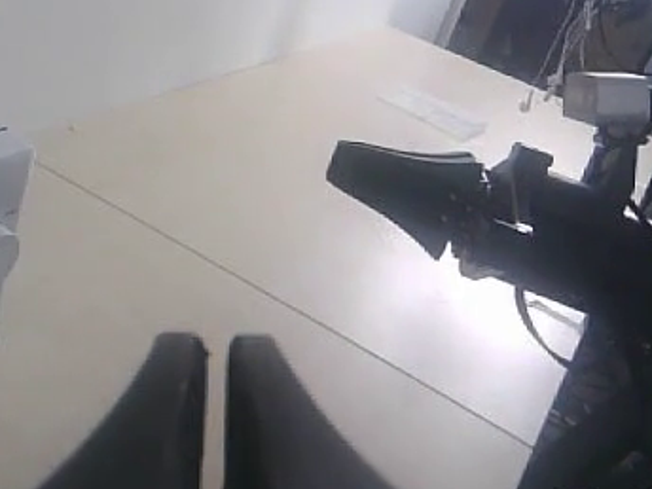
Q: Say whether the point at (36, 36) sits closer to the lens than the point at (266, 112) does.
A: yes
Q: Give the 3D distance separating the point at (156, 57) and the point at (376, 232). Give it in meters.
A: 0.40 m
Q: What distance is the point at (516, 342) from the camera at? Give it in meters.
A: 1.13 m
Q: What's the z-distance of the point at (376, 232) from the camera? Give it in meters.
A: 1.25 m
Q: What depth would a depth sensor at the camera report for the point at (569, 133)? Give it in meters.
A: 1.95 m
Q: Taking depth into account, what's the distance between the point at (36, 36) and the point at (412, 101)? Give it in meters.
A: 0.90 m
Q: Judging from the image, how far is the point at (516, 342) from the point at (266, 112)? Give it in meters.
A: 0.58 m
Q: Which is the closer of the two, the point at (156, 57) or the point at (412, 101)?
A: the point at (156, 57)
